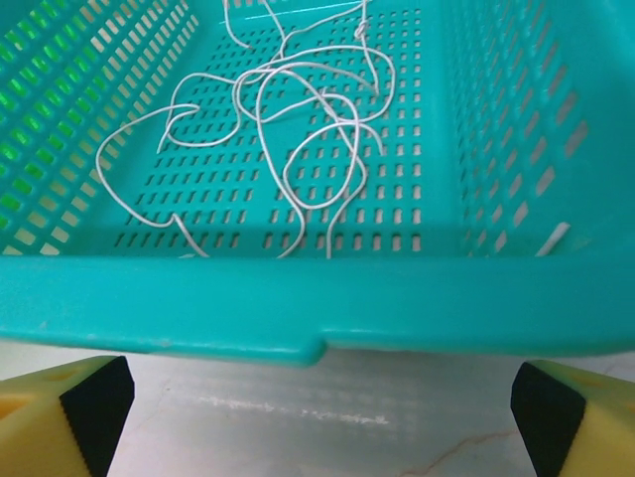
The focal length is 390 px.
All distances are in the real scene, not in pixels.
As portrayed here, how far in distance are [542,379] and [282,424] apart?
9.7 cm

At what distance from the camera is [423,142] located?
0.683 ft

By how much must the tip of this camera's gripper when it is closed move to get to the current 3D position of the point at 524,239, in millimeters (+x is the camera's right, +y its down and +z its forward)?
(54, -33, 8)

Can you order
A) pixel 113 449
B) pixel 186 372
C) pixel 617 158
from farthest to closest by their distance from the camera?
pixel 186 372
pixel 113 449
pixel 617 158

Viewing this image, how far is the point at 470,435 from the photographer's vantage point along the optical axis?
0.431ft

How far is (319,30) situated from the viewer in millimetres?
301

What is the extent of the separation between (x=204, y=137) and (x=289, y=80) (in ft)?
0.23

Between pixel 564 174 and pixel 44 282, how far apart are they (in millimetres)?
108

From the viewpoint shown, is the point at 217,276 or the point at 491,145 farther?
the point at 491,145

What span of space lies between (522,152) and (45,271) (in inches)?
4.75

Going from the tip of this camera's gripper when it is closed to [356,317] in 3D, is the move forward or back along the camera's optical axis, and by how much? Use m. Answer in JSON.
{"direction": "back", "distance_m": 0.040}

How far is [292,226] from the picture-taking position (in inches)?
7.69

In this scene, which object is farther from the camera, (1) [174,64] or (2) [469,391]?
(1) [174,64]

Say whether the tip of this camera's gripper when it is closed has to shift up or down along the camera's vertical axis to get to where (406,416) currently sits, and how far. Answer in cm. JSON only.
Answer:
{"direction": "down", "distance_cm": 3.0}

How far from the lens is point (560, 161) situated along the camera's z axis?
8.9 cm

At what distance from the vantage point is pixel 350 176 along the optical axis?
185mm

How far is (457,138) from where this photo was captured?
18.8 centimetres

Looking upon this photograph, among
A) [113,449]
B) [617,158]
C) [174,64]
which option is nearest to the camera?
[617,158]

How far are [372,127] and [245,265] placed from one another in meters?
0.18

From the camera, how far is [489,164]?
0.14 m

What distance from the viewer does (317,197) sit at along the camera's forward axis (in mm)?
202

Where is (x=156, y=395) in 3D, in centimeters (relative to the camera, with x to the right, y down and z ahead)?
(-6.7, 6.6, 16.4)

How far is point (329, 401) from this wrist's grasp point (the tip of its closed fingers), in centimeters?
6.1

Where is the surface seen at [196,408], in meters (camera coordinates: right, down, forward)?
(-0.048, 0.069, 0.157)

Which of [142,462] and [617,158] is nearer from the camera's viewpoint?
[617,158]

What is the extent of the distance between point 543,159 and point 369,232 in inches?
3.64

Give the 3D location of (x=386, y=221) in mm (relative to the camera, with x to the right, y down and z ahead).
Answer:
(34, -8, 185)
